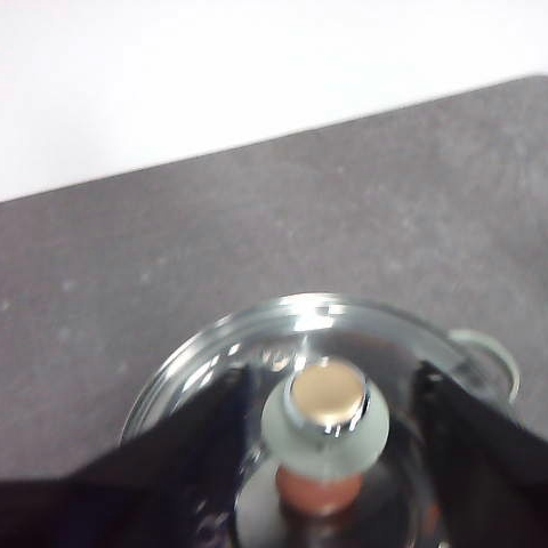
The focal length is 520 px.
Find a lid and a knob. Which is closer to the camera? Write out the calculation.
Lid: pixel (303, 321), depth ≈ 39.5 cm
Knob: pixel (324, 404), depth ≈ 26.8 cm
Depths: 26.8 < 39.5
Closer: knob
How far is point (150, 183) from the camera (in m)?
0.712
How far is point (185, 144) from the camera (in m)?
0.751
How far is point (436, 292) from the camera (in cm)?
58.6
